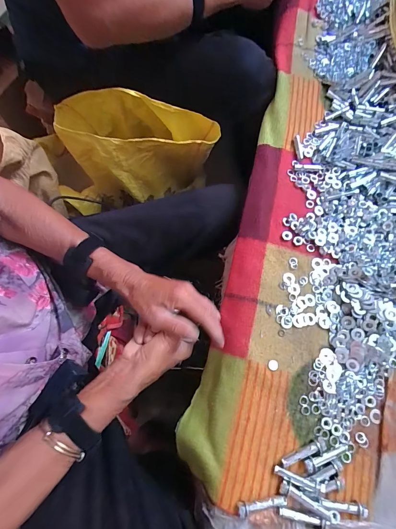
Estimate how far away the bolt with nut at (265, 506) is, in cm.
33.6
